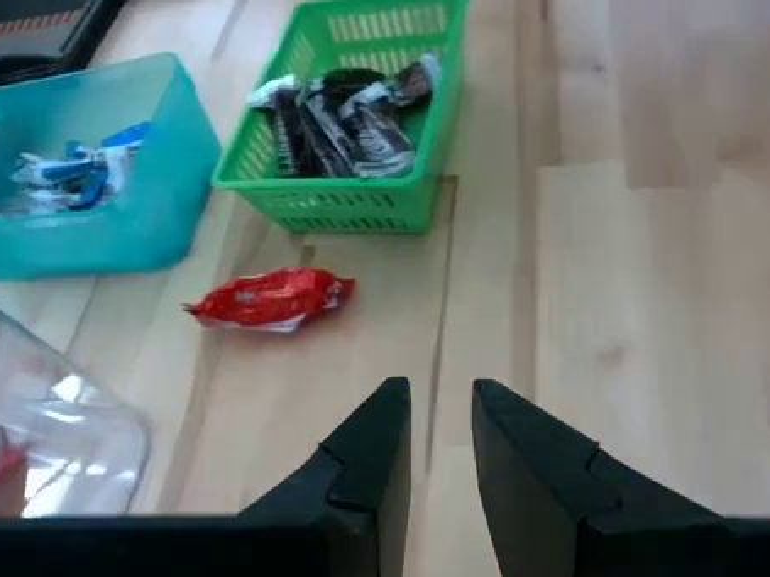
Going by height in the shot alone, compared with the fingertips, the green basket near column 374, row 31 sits higher.
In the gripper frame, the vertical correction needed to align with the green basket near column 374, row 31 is 0.100 metres up.
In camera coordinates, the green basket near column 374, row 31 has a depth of 0.341 metres.
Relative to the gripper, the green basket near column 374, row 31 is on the left.
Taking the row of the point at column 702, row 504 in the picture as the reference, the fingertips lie above it.
